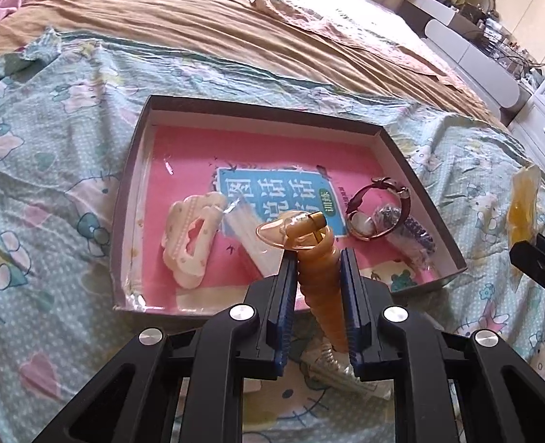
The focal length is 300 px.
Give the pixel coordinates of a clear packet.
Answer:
(245, 228)

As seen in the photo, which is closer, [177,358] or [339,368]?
[177,358]

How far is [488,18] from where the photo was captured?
1.424m

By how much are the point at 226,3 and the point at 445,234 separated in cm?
75.6

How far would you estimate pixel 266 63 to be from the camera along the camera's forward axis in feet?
1.560

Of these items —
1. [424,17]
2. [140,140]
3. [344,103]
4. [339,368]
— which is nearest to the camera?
[339,368]

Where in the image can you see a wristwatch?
(374, 207)

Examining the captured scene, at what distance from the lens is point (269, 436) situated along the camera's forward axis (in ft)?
0.518

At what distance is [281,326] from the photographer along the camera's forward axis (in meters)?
0.078

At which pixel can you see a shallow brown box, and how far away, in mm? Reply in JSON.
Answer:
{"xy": [269, 111], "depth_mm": 321}

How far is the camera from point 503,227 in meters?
0.365

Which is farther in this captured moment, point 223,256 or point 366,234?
point 366,234

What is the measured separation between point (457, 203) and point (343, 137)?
0.622 ft

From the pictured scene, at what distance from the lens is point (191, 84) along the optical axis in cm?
36.4

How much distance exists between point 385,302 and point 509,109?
5.735 feet

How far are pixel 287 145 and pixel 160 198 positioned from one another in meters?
0.162

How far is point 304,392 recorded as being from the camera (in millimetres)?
184

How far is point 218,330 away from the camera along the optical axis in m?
0.076

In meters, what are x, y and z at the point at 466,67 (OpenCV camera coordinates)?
(1.237, -0.981, 1.433)

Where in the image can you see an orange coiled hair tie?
(320,289)

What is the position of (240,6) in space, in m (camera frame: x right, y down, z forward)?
(-0.110, -0.572, 0.651)
